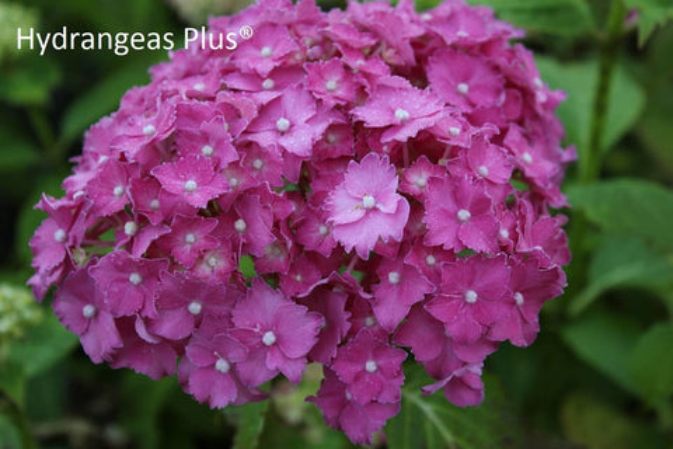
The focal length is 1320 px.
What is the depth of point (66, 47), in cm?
82.2
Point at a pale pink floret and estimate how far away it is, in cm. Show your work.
Location: (368, 205)
Edges: (358, 254), (377, 155)
Apparent size = √((377 − 358)² + (254 − 155)²) = 101 px
True size ≈ 3.5 cm
Depth = focal length × true size ÷ apparent size = 1320 × 3.5 ÷ 101 = 45.7 cm
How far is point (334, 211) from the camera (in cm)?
45.8
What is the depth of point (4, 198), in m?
0.826
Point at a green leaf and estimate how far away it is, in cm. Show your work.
Location: (585, 98)
Edges: (536, 61), (631, 126)
Apparent size = √((631 − 536)² + (126 − 61)²) = 115 px
True size ≈ 6.1 cm
Depth = focal length × true size ÷ apparent size = 1320 × 6.1 ÷ 115 = 70.0 cm
